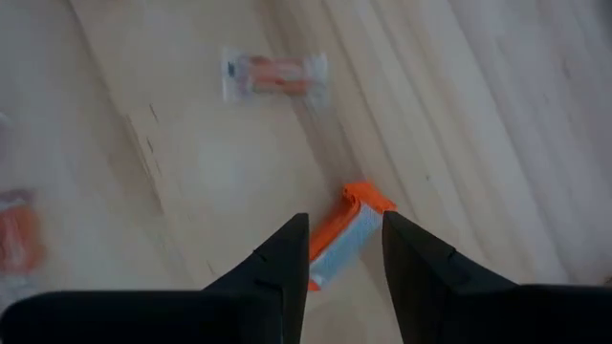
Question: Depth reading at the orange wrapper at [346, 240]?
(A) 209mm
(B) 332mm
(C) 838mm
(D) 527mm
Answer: (A)

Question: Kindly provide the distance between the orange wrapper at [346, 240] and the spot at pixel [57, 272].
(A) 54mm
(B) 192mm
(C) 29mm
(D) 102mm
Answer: (B)

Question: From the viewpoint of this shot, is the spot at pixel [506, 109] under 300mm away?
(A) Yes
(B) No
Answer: (A)

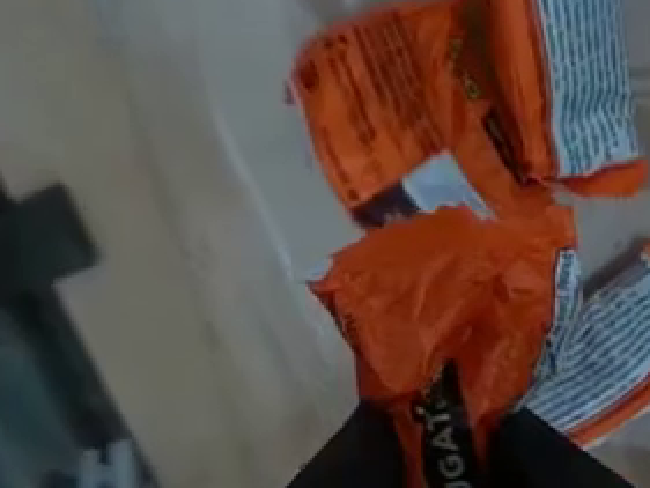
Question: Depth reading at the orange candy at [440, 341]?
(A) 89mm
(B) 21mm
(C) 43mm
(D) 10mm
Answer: (A)

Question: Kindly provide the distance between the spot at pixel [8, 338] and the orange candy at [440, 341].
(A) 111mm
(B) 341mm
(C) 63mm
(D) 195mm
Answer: (D)

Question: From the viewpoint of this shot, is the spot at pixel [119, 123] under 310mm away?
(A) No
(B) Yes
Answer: (B)

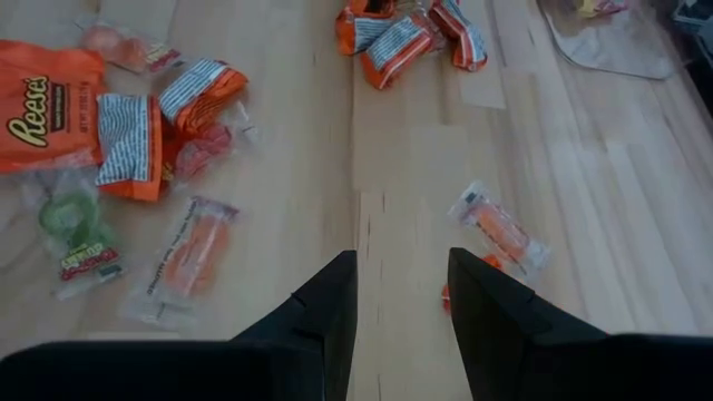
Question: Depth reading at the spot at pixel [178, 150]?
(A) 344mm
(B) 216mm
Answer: (B)

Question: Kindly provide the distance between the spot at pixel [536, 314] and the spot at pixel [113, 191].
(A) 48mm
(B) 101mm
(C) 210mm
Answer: (C)

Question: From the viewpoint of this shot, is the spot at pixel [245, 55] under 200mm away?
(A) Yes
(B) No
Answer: (B)

